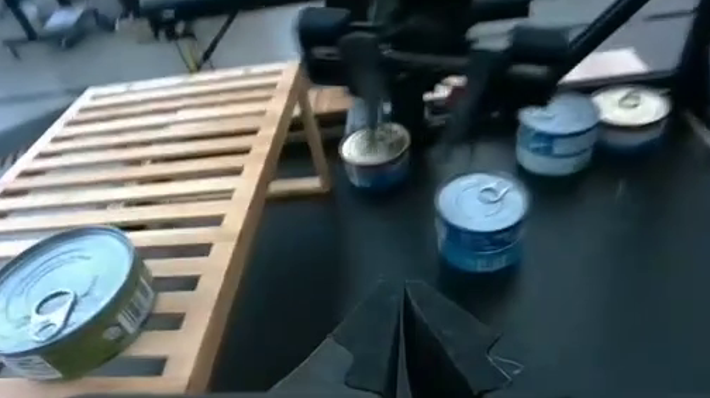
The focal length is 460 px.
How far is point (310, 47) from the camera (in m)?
0.343
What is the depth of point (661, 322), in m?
0.383
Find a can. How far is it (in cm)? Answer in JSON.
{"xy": [62, 307], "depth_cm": 23.2}
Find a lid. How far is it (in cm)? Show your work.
Pixel: (482, 200)
Opposite edges: (437, 202), (528, 202)
Span in pixels = 528 − 437 = 91 px
True span ≈ 8.5 cm
Depth = focal length × true span / span in pixels = 460 × 8.5 / 91 = 43.0 cm
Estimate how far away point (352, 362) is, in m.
0.066
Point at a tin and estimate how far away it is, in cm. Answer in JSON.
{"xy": [557, 130], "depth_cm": 49.2}
